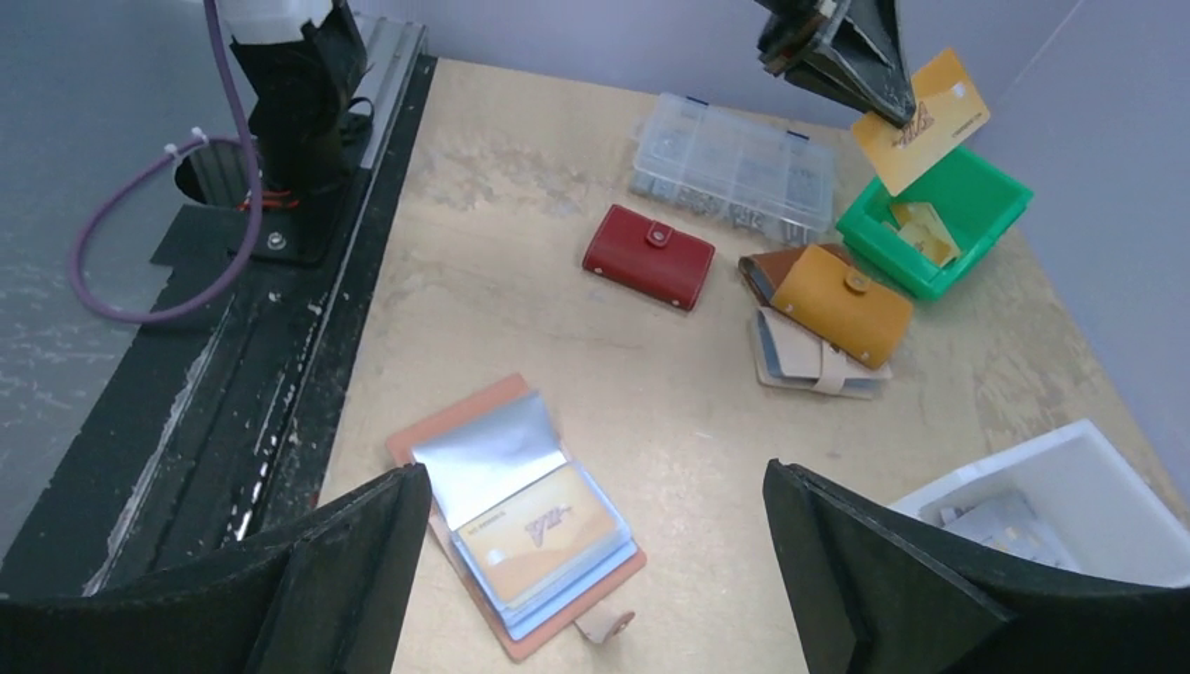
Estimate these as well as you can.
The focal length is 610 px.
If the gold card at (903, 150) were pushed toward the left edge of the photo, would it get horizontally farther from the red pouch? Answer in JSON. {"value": "no"}
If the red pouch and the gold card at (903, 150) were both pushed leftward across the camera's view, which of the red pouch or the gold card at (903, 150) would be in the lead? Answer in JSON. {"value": "the red pouch"}
